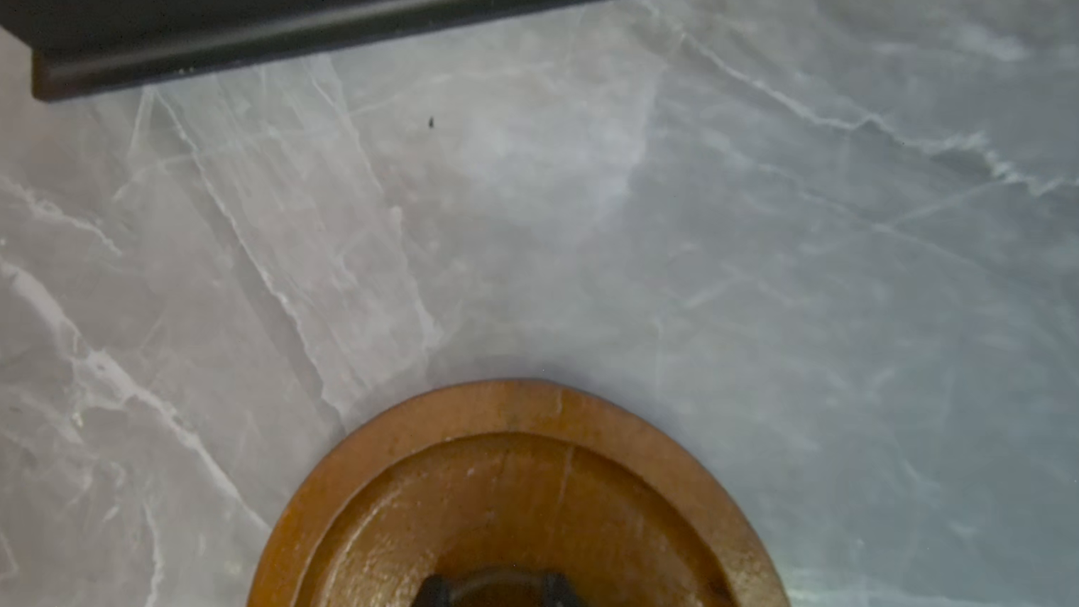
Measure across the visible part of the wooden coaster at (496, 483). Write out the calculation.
Real size ≈ 10.0 cm
Opposite edges: (256, 573), (775, 573)
Apparent size = 775 - 256 = 519 px
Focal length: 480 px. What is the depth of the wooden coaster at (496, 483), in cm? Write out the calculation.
Distance = focal length × real size / apparent size = 480 × 10.0 / 519 = 9.2 cm
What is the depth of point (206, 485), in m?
0.113
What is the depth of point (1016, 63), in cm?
9.9
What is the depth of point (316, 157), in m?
0.117
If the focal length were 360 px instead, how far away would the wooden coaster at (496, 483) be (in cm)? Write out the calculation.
Distance = focal length × real size / apparent size = 360 × 10.0 / 519 = 6.9 cm
